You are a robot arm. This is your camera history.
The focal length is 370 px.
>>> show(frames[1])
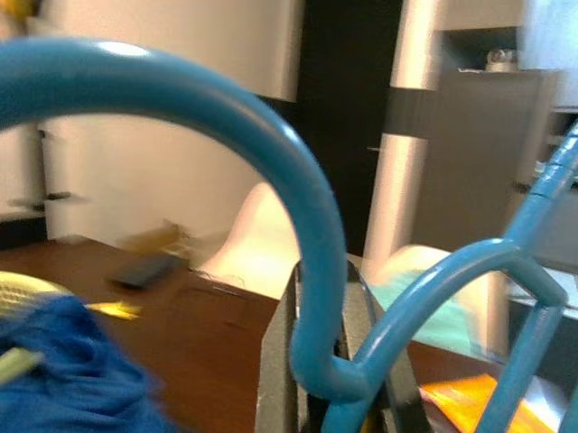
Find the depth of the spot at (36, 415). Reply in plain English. Somewhere near 29 centimeters.
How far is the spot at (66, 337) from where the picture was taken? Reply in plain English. Roughly 40 centimeters from the viewpoint.
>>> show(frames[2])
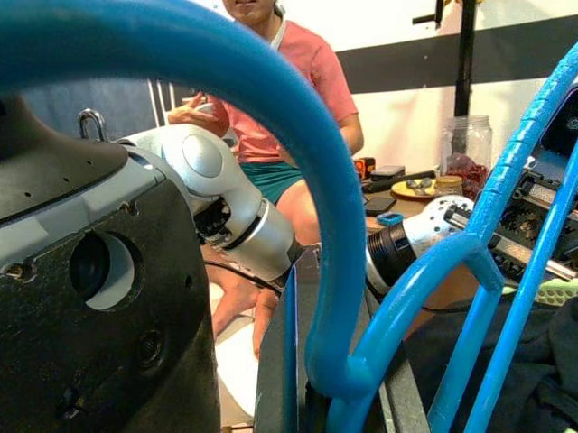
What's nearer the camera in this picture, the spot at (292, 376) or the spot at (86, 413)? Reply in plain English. The spot at (292, 376) is closest.
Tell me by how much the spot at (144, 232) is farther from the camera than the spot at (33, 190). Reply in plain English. It's 5 centimeters deeper.
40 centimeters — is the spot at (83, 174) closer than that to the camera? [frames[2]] yes
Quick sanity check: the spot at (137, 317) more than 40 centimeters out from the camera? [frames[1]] yes
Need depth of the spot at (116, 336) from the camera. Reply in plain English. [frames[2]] It's 19 centimeters away.
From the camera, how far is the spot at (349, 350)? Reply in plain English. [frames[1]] The depth is 7 centimeters.
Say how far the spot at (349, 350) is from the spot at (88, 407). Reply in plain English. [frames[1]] Close to 35 centimeters.
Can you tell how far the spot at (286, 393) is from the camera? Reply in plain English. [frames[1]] The spot at (286, 393) sits about 6 centimeters away.
